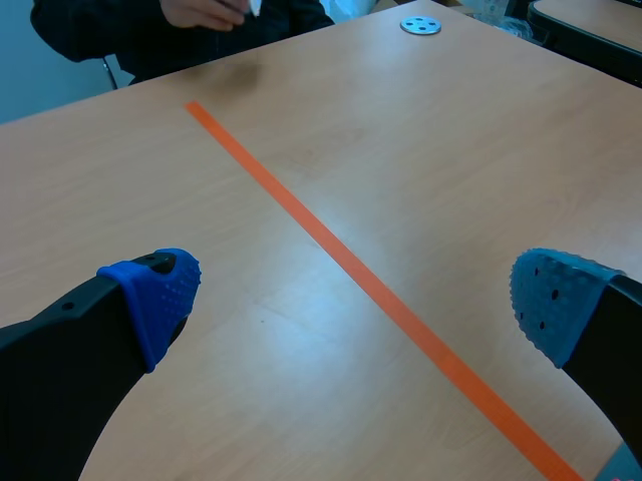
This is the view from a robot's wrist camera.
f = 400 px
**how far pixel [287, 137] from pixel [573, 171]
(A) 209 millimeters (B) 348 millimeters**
B

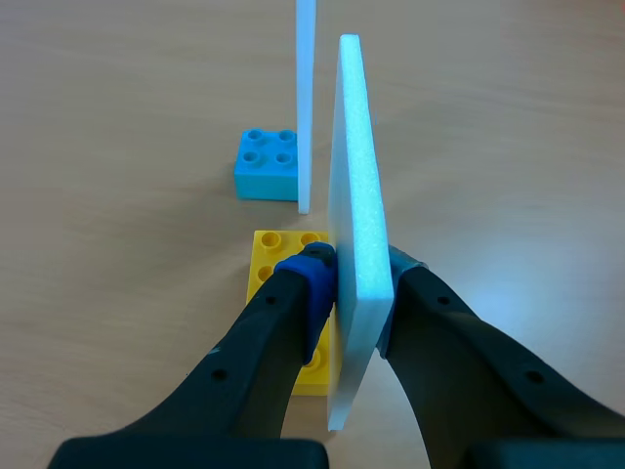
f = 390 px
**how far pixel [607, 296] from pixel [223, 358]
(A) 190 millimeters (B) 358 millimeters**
A

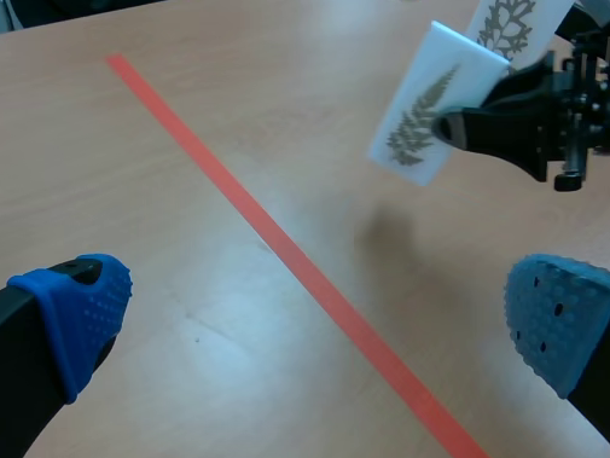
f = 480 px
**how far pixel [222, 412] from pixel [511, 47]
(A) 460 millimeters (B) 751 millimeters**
A

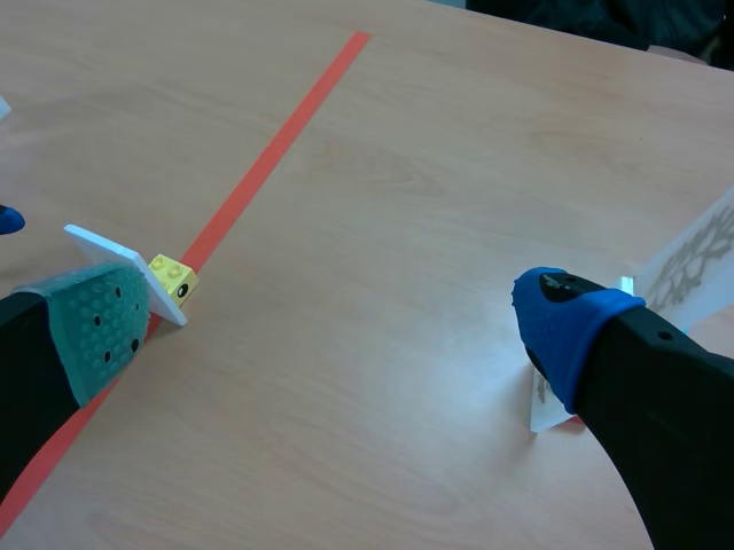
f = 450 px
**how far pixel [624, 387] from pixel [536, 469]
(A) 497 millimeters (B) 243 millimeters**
B

